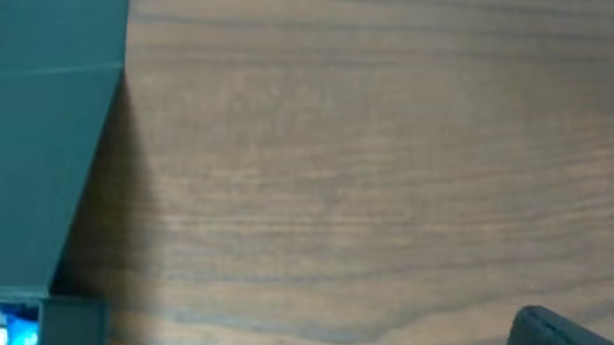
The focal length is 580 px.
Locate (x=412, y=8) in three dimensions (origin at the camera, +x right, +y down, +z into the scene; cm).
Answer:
(6.9, -11.2, 40.0)

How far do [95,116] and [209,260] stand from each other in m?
0.123

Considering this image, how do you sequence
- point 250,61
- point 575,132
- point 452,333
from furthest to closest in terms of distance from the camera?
point 250,61 > point 575,132 > point 452,333

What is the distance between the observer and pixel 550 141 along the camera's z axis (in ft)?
1.221

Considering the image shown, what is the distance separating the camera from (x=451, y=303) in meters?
0.354

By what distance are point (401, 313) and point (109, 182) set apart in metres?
0.207

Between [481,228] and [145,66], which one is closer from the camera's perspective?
[481,228]

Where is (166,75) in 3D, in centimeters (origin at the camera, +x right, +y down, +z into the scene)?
(-10.1, -6.9, 40.2)

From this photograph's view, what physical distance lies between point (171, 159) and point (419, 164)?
0.529ft

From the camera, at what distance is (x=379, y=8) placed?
15.82 inches

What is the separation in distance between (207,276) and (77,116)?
0.139 meters

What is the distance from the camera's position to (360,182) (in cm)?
37.4

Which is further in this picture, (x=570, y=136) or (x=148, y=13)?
(x=148, y=13)

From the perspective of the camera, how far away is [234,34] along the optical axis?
406 mm

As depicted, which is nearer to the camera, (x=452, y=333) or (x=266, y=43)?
(x=452, y=333)

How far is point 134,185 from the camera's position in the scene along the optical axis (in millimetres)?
384

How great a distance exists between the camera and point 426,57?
1.282 ft

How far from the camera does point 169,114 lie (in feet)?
1.294

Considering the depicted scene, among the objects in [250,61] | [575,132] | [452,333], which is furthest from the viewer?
[250,61]

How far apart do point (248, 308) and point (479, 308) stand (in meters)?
0.134

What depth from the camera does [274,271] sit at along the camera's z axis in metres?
0.364

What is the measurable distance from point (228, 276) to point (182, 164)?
8.1cm

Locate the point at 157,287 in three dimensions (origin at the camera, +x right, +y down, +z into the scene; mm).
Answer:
(-97, 74, 367)
